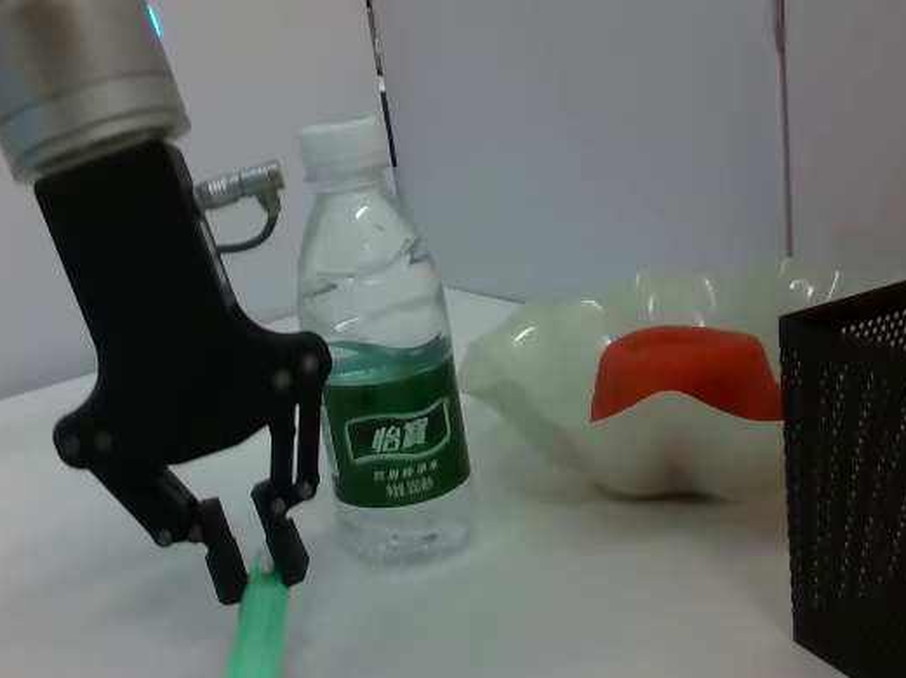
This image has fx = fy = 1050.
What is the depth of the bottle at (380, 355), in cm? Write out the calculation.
Physical span ≈ 17.5 cm
Edges: (336, 125), (420, 559)
Span in pixels = √((420 - 336)² + (559 - 125)²) = 442 px
Depth = focal length · physical span / span in pixels = 1050 · 17.5 / 442 = 41.6 cm
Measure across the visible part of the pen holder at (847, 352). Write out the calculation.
Physical span ≈ 11.3 cm
Edges: (846, 299), (846, 673)
Span in pixels = 673 - 299 = 374 px
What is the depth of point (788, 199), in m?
0.565
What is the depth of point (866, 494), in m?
0.292
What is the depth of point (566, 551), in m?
0.425
